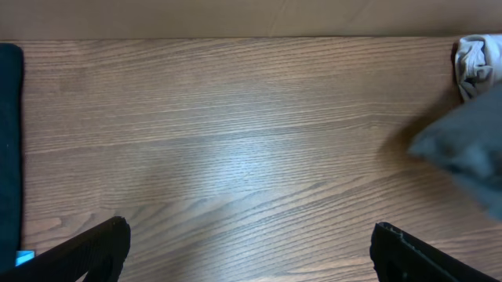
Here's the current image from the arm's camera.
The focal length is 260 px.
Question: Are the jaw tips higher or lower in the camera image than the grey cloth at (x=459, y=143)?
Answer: Lower

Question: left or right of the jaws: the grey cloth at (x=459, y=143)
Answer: Right

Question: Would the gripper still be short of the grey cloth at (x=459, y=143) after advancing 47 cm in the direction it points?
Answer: No

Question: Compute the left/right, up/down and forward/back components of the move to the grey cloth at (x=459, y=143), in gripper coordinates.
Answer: Right by 25.8 cm / down by 6.8 cm / forward by 21.1 cm

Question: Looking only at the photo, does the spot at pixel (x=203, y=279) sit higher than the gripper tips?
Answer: No

